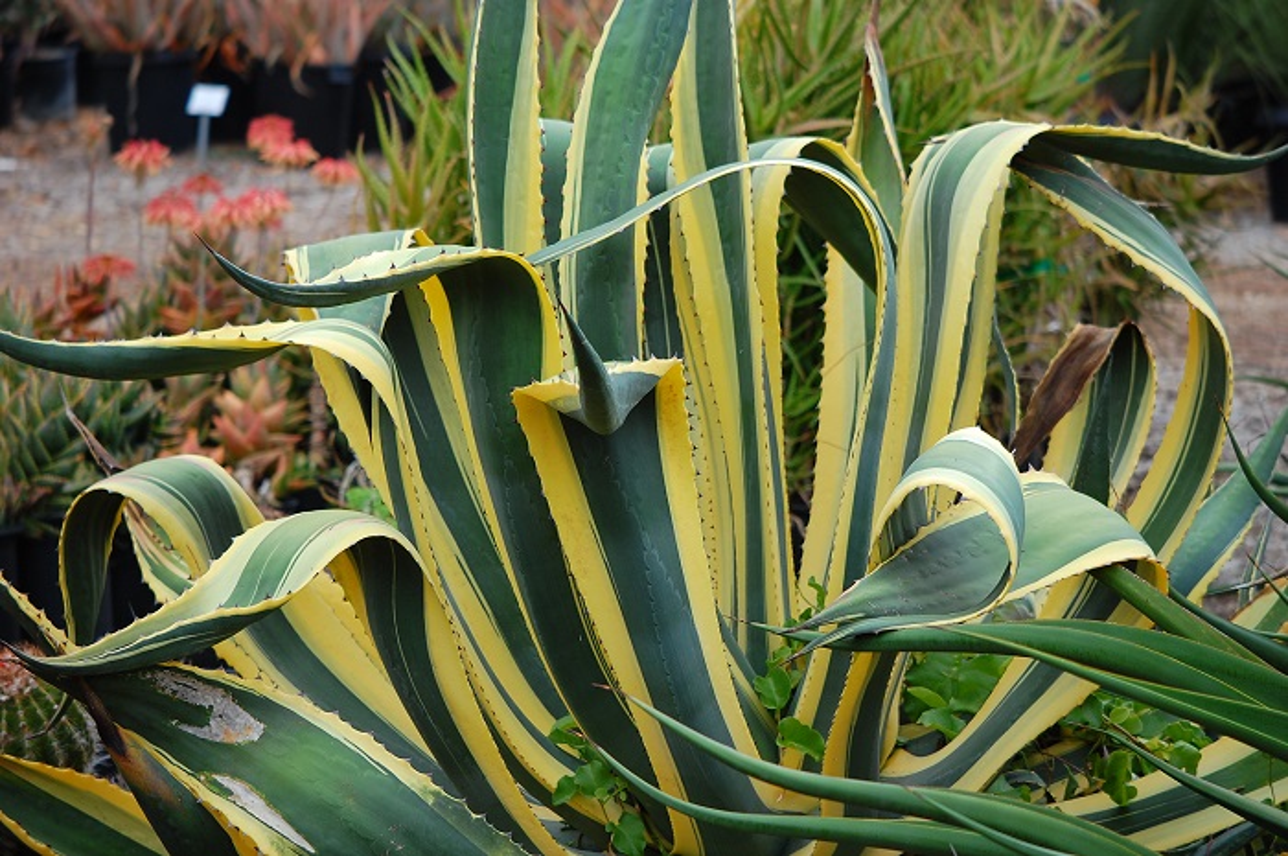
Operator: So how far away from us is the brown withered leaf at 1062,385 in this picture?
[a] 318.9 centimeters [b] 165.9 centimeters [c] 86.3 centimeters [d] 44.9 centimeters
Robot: [a] 318.9 centimeters
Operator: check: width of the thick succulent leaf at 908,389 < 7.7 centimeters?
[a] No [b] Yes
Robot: [a] No
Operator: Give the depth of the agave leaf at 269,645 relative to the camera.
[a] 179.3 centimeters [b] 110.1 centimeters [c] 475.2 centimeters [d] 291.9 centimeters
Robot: [d] 291.9 centimeters
